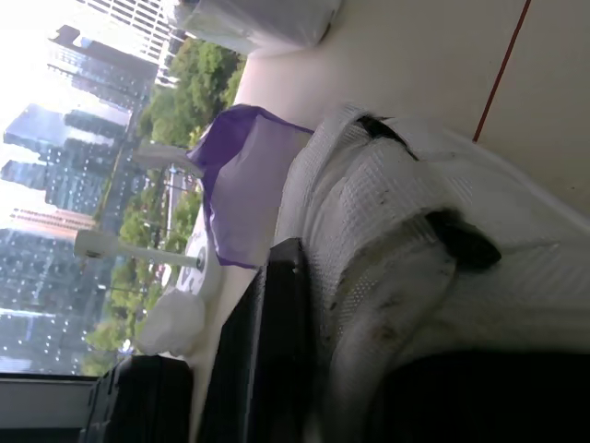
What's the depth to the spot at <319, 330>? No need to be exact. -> 6 centimetres
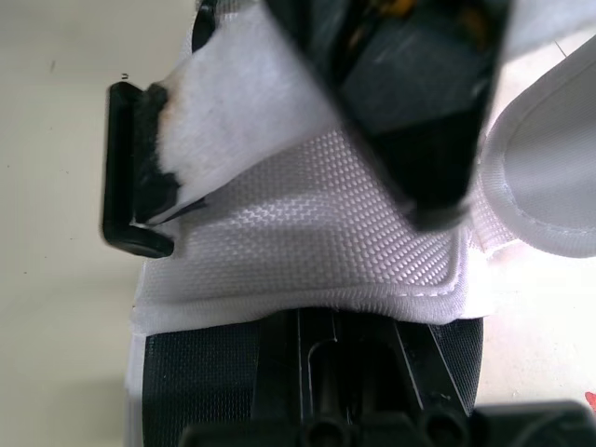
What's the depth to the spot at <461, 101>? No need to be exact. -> 6 centimetres
